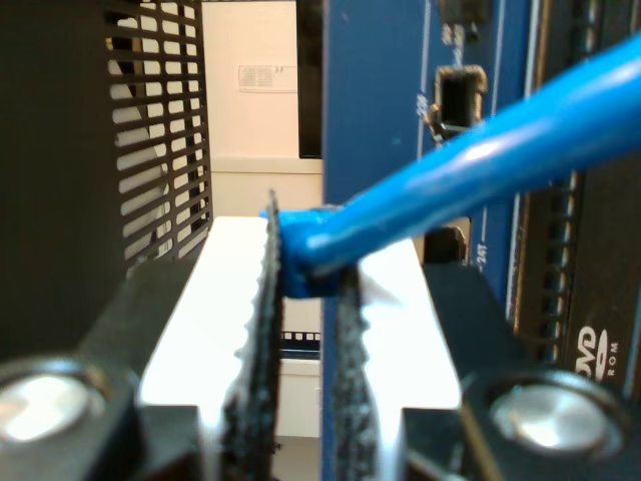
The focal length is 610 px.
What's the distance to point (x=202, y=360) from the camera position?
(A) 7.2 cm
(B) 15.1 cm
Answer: (A) 7.2 cm
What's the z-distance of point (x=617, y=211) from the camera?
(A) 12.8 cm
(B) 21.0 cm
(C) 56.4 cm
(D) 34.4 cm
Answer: (A) 12.8 cm
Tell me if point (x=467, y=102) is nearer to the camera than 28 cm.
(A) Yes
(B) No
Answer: (A) Yes
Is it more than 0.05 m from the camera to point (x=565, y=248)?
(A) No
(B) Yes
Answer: (B) Yes
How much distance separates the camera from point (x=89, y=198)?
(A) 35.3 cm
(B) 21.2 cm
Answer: (A) 35.3 cm
